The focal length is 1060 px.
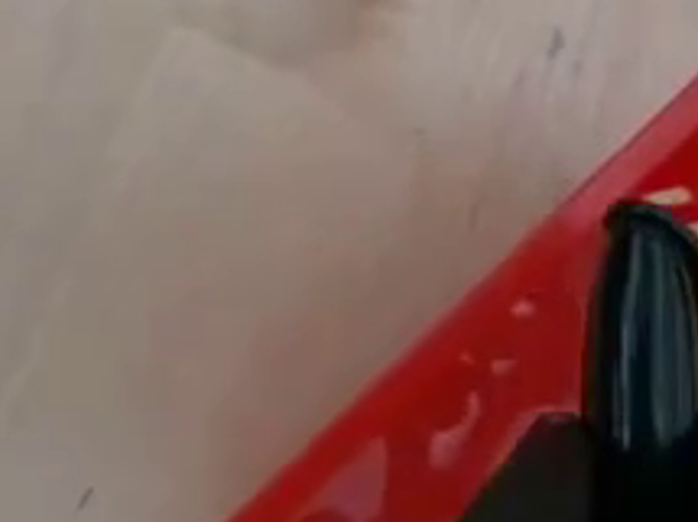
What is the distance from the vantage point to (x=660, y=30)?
0.589 feet

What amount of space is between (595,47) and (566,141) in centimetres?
1.7

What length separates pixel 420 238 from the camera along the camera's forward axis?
7.07 inches

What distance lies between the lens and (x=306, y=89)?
176 millimetres

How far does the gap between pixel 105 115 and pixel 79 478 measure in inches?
2.31

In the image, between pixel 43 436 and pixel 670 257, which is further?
pixel 43 436

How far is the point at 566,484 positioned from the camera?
83 mm

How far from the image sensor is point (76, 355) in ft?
0.58

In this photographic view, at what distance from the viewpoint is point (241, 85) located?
176 mm

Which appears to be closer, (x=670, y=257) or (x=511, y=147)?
(x=670, y=257)

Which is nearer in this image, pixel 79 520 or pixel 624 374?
pixel 624 374

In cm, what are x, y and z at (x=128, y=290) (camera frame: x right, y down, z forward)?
(-3.4, 0.5, 17.7)

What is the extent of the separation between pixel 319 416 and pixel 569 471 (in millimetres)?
99

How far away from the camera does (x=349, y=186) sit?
0.18 meters

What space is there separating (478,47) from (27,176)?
0.07 metres

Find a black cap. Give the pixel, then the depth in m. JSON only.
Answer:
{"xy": [650, 319], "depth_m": 0.085}

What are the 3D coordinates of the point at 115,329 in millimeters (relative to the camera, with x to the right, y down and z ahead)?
(-37, 11, 177)

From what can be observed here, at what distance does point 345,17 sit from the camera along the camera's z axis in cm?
17.6
